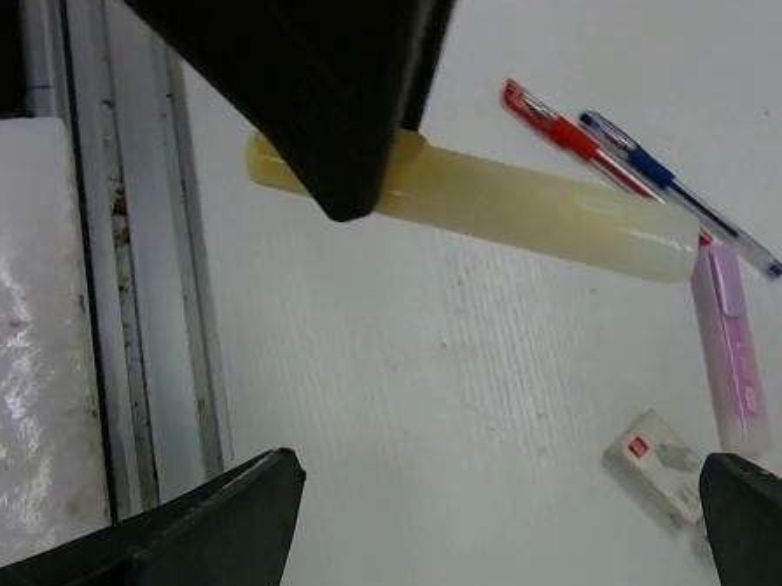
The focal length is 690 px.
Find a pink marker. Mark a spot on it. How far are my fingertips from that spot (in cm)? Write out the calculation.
Where the fingertips would meet: at (496, 466), depth ≈ 14.9 cm
Pink marker: at (718, 286), depth ≈ 37.8 cm
Forward = object depth − fingertip depth = 37.8 − 14.9 = 22.9 cm
Right of the fingertips ≈ 12.2 cm
Down from the fingertips ≈ -6.7 cm
Total distance = √(forward² + right² + down²) = √(22.9² + 12.2² + (-6.7)²) = 26.8 cm
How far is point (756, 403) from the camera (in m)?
0.366
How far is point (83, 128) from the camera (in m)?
0.346
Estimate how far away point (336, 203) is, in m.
0.169
